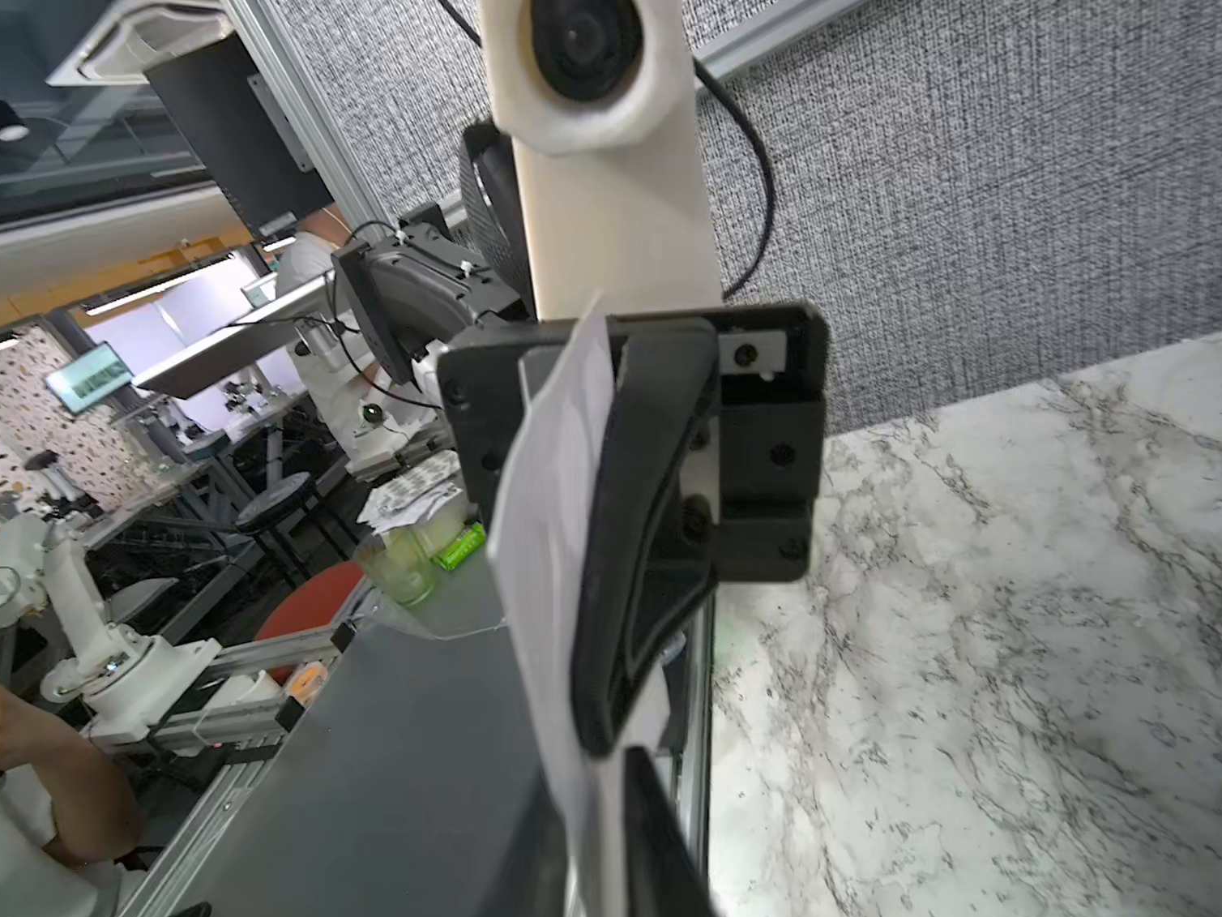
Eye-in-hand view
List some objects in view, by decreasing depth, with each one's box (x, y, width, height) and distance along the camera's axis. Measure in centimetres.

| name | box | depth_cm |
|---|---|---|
| red chair | [255, 561, 109, 122] | 126.8 |
| computer monitor | [146, 35, 186, 203] | 73.3 |

